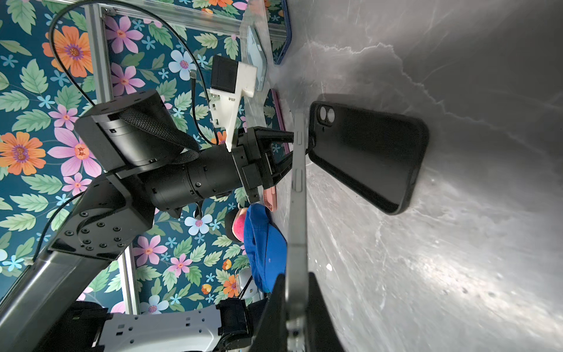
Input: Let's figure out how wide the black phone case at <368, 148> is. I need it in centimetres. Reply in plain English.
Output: A grasp on the black phone case at <368, 148> requires a jaw opening of about 7.2 centimetres.
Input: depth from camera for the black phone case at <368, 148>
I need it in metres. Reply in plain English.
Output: The black phone case at <368, 148> is at a depth of 0.178 metres.
